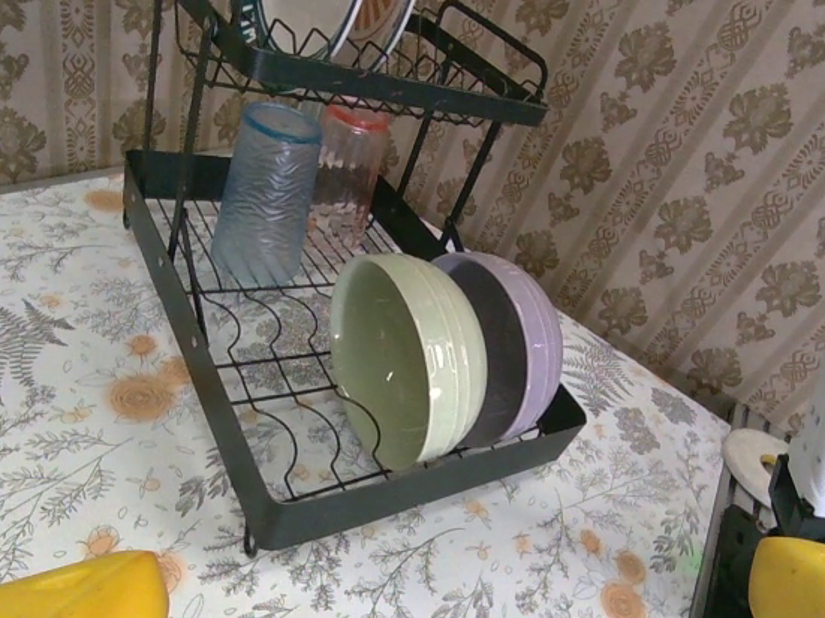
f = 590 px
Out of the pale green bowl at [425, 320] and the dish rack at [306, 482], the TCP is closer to the pale green bowl.
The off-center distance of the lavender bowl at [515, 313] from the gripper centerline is five centimetres right.
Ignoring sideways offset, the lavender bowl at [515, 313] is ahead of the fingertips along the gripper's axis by thirty centimetres.
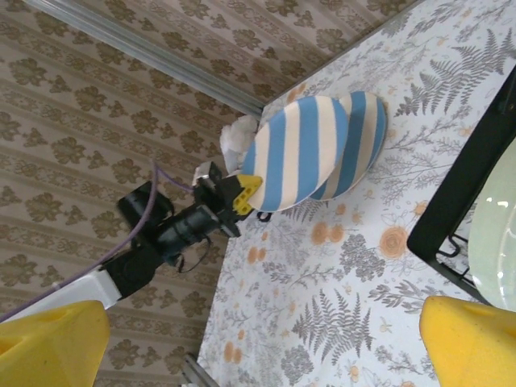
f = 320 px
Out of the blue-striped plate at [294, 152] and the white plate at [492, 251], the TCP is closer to the white plate.
